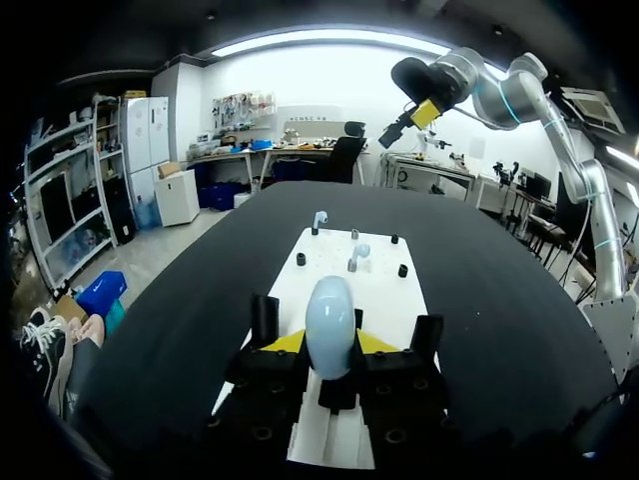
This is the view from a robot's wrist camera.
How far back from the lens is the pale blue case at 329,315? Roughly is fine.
Estimated at 9 centimetres.
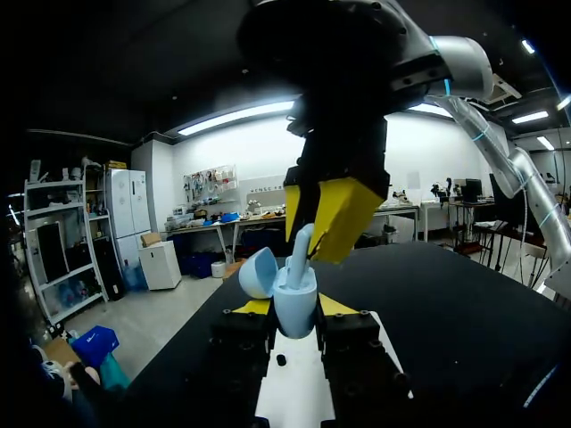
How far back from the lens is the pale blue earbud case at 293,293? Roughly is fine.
Estimated at 9 centimetres.
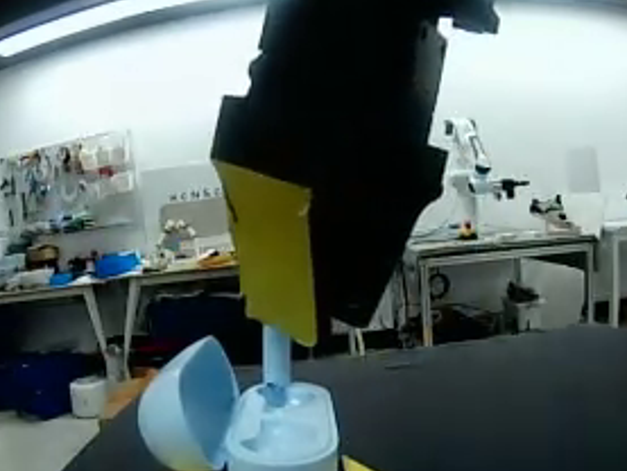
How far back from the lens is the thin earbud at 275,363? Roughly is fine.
Estimated at 12 centimetres.
